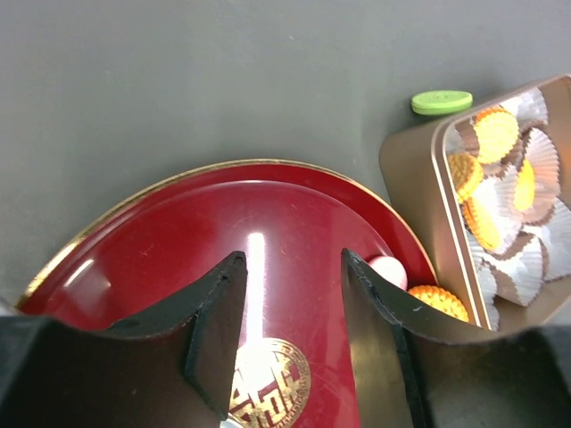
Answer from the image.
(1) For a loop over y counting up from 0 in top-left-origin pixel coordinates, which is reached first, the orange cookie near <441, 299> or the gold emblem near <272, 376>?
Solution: The orange cookie.
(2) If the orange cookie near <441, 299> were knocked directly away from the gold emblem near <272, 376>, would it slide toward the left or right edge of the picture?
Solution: Right.
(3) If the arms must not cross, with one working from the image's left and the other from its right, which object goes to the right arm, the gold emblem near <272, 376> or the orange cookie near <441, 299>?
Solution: The orange cookie.
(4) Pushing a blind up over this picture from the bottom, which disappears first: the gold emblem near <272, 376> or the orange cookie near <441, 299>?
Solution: The gold emblem.
